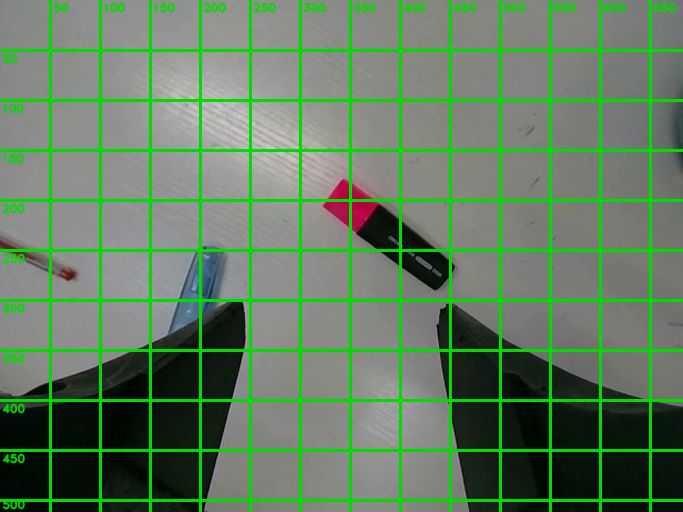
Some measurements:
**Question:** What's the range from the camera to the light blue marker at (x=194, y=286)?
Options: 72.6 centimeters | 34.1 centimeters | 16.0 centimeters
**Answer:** 34.1 centimeters

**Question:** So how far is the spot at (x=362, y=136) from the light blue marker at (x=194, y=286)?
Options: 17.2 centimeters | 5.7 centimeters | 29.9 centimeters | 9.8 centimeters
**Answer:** 17.2 centimeters

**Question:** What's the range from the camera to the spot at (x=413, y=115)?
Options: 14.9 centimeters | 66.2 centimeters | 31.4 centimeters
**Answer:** 31.4 centimeters

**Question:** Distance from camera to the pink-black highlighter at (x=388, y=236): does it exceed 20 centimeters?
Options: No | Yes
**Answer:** Yes

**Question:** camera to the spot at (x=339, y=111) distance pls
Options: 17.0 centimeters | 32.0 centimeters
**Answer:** 32.0 centimeters

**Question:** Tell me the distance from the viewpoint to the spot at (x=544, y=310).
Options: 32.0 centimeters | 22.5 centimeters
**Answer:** 32.0 centimeters

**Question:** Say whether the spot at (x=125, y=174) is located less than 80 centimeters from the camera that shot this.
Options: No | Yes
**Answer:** Yes

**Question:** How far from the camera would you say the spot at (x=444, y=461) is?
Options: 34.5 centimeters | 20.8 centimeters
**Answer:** 34.5 centimeters

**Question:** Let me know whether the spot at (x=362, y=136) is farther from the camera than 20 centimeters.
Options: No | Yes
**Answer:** Yes

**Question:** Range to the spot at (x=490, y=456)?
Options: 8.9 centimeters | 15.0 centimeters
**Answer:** 8.9 centimeters

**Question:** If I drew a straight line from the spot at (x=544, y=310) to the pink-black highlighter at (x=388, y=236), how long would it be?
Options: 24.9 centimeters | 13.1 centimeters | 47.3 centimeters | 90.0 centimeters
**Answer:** 13.1 centimeters

